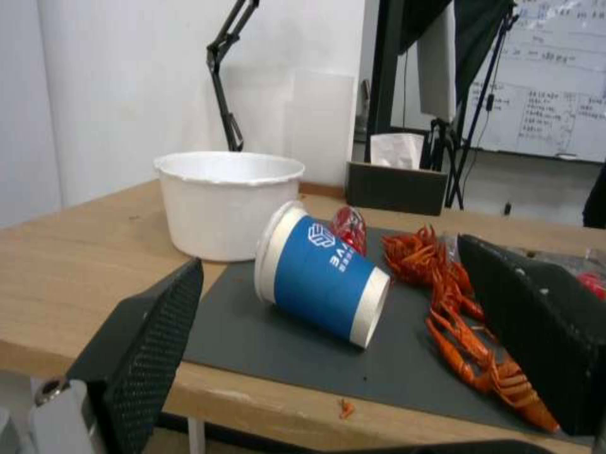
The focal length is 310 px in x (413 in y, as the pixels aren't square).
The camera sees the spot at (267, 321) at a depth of 314 millimeters.
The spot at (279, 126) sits 836 millimeters from the camera.
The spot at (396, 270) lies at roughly 412 millimeters from the camera.
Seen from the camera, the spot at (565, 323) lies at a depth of 72 millimeters.
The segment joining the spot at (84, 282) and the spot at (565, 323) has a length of 422 millimeters.
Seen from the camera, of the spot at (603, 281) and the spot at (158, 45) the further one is the spot at (158, 45).
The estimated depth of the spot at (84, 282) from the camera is 355 millimeters.
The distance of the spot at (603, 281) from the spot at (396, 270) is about 301 millimeters.
